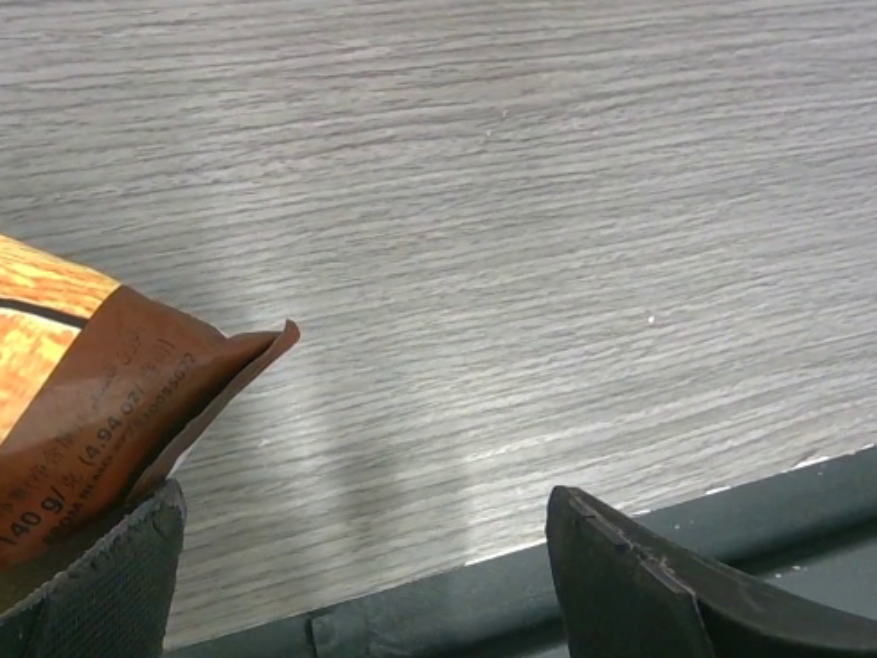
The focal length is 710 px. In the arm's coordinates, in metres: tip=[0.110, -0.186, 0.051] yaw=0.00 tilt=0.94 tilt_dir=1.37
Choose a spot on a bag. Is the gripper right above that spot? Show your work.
Bag: at (4, 396)
Spot straight below the gripper: (332, 493)
Offset right in the picture ≈ -0.064 m
Offset up in the picture ≈ 0.020 m
Picture right, in the arm's axes = (cos(yaw), sin(yaw)) = (cos(0.00), sin(0.00)) = (1.000, 0.000)
Picture up, in the arm's axes = (-sin(yaw), cos(yaw)) = (0.000, 1.000)
Move = offset right × picture right + offset up × picture up = -0.064 × (1.000, 0.000) + 0.020 × (0.000, 1.000) = (-0.064, 0.020) m
Target = tip + move = (0.110, -0.186) + (-0.064, 0.020) = (0.046, -0.166) m
Length of the move = √((-0.064)² + 0.020²) = 0.067 m
Lined up (within 0.02 m)? 0.067 ≥ 0.02, so no
